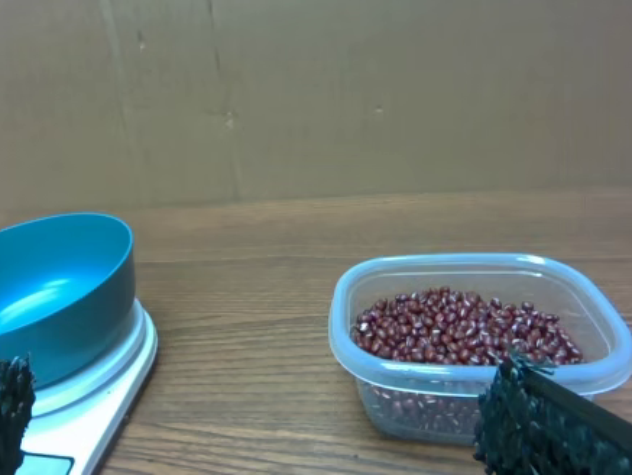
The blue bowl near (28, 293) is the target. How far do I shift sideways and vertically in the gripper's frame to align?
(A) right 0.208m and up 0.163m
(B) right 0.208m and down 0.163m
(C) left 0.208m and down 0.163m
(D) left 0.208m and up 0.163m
(C) left 0.208m and down 0.163m

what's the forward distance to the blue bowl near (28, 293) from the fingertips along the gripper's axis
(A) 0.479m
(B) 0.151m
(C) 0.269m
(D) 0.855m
(C) 0.269m

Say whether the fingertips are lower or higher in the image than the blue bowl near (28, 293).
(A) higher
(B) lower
(B) lower

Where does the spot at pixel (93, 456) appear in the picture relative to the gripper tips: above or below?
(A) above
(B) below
(B) below

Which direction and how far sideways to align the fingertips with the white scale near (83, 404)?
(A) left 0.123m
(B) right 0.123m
(A) left 0.123m

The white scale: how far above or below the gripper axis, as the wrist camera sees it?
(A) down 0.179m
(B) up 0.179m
(A) down 0.179m

